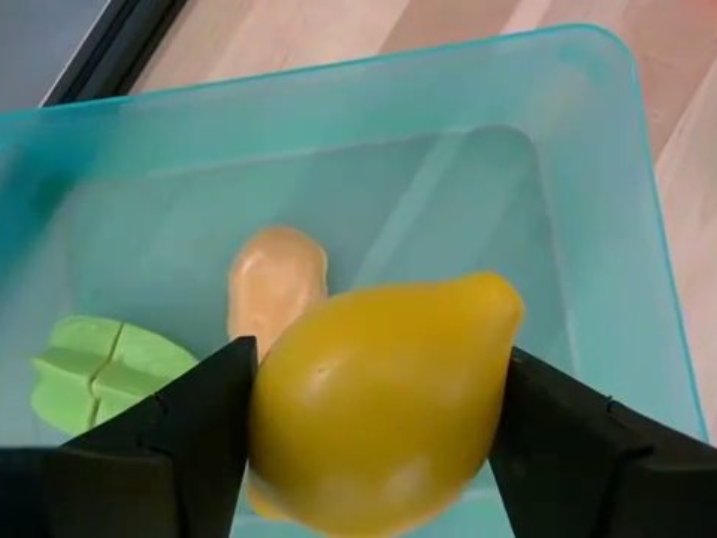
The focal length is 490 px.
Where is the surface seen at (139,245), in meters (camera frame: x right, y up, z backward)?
(-0.105, 0.011, -0.224)

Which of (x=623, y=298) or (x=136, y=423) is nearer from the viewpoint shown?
(x=136, y=423)

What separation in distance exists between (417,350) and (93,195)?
212 mm

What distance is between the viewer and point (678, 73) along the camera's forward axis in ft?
0.791

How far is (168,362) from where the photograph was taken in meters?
0.183

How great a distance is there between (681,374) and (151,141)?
0.255m

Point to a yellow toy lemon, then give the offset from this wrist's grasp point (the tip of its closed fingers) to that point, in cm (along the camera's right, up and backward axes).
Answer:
[380,396], offset (0.1, 0.0, 3.5)

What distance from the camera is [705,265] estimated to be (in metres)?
0.230

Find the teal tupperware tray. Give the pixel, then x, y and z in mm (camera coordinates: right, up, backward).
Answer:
(610, 195), at (116, 34, -232)

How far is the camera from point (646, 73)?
0.240 metres

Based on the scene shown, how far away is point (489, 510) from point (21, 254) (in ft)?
0.796

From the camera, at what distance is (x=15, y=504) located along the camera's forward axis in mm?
34

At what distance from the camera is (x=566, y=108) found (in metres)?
0.218

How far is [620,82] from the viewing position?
6.86 inches

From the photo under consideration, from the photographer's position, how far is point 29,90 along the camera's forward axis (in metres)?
0.231

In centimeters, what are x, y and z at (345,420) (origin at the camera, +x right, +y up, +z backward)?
(-0.2, -2.3, -7.4)

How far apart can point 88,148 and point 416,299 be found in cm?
18.3

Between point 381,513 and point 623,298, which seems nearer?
point 381,513

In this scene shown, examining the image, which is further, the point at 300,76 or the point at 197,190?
the point at 197,190
